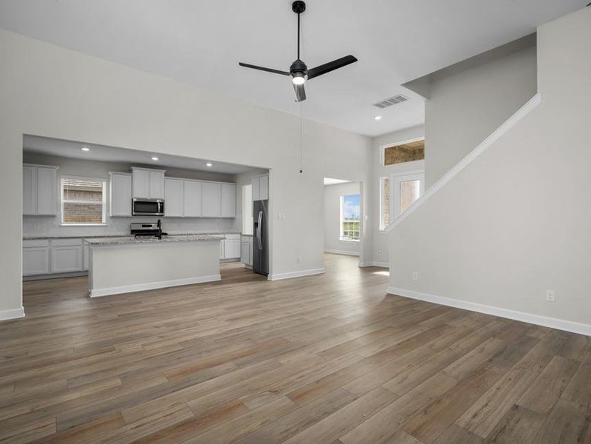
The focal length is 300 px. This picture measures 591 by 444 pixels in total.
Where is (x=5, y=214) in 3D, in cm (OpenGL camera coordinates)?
(-356, 9, -376)

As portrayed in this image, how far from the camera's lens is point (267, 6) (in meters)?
3.24

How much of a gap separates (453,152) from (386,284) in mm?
2723

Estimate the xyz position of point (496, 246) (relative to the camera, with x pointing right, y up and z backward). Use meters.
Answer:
(2.58, -0.32, -3.87)

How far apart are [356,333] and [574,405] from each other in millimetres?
1724

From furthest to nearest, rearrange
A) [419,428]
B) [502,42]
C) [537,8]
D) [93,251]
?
[93,251], [502,42], [537,8], [419,428]

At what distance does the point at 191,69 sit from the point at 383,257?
6.16 m

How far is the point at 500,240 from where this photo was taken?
151 inches

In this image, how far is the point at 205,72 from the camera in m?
4.74

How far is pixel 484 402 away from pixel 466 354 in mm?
763

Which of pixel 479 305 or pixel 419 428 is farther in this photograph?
pixel 479 305

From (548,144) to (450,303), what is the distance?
232cm

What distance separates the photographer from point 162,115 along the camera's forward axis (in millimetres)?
4926

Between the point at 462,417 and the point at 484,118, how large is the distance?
4966mm

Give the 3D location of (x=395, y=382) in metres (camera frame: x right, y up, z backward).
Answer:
(0.74, -1.19, -2.24)

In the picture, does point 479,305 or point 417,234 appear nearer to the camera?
point 479,305

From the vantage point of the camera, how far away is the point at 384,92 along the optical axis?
214 inches

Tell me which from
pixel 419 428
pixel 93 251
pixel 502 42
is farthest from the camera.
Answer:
pixel 93 251

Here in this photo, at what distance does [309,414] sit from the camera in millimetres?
1883

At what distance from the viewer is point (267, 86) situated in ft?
17.0

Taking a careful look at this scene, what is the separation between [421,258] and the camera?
466 cm

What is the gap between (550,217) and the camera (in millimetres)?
3476

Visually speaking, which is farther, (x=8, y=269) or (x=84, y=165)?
(x=84, y=165)
